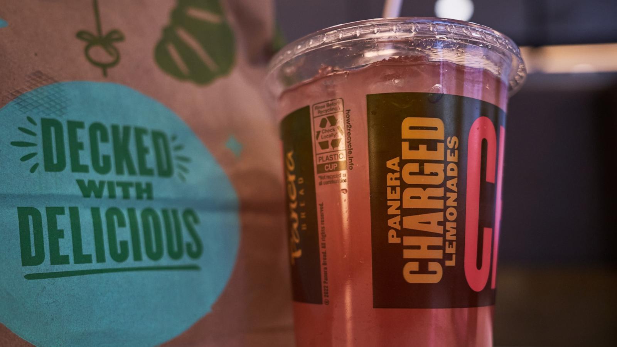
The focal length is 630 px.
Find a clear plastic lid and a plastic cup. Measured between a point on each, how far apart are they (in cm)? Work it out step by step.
Clear plastic lid: at (395, 44), depth ≈ 25.0 cm
Plastic cup: at (395, 178), depth ≈ 23.8 cm
Difference in the image plane ≈ 5.3 cm
Depth difference = 25.0 - 23.8 = 1.2 cm
Distance = sqrt(difference in the image plane^2 + depth difference^2) = sqrt(5.3^2 + 1.2^2) = 5.4 cm
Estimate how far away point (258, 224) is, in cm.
32.1
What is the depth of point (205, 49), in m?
0.33
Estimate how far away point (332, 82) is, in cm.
25.0
